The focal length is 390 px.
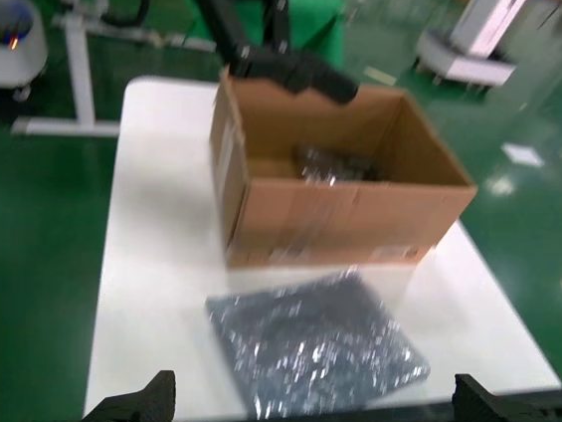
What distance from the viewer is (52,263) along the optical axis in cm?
125.4

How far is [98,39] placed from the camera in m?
2.234

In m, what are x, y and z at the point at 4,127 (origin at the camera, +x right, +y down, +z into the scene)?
(-1.127, -0.339, 1.604)

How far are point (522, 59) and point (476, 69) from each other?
5.008ft

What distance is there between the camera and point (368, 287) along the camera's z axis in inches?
21.58

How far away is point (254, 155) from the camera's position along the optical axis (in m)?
0.650

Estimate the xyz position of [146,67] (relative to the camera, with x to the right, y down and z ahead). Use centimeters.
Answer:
(-74.0, -79.3, 216.7)

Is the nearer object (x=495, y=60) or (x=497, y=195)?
(x=497, y=195)

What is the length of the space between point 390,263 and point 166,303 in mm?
320

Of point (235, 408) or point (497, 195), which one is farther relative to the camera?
point (497, 195)

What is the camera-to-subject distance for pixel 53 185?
146.9 cm

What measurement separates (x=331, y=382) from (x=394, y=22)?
4.035m

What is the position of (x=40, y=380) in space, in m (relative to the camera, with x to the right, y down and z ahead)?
(-0.629, 0.444, 1.018)

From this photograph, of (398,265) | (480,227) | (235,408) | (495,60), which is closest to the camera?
(235,408)

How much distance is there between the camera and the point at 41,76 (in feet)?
6.193

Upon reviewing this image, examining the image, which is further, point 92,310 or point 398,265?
point 92,310

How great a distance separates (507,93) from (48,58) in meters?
3.345

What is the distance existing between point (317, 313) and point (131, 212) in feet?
0.963

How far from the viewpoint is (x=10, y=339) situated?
107.1cm

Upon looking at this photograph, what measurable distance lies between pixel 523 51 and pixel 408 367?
4664 mm

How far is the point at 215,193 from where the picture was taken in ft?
1.976

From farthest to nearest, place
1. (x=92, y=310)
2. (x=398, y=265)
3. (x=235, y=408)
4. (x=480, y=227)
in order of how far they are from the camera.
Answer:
(x=480, y=227) > (x=92, y=310) > (x=398, y=265) > (x=235, y=408)

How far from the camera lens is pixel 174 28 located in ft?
8.333
